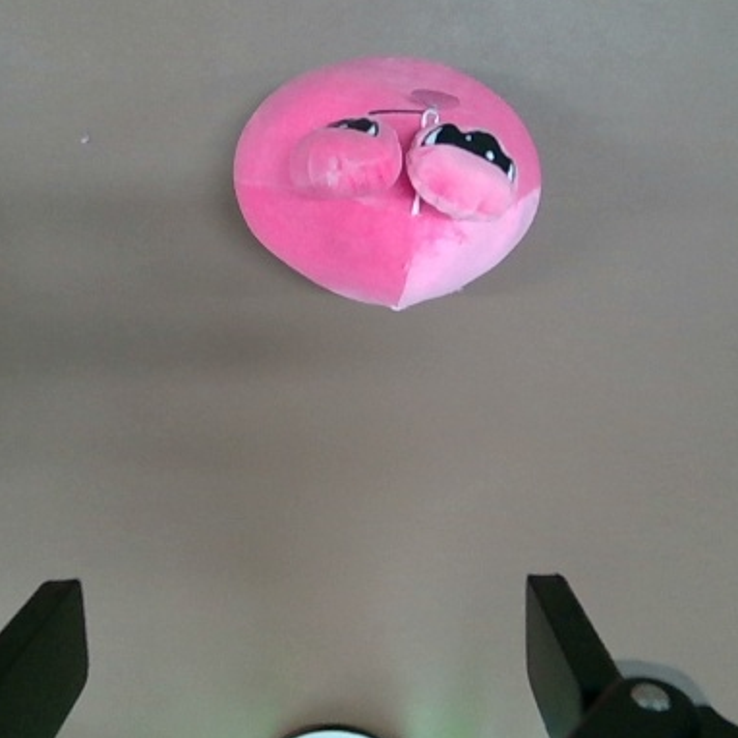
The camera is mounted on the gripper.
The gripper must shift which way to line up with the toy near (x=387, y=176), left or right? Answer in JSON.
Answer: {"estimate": "right"}
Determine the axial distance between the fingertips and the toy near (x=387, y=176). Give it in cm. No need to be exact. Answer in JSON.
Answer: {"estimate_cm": 20}
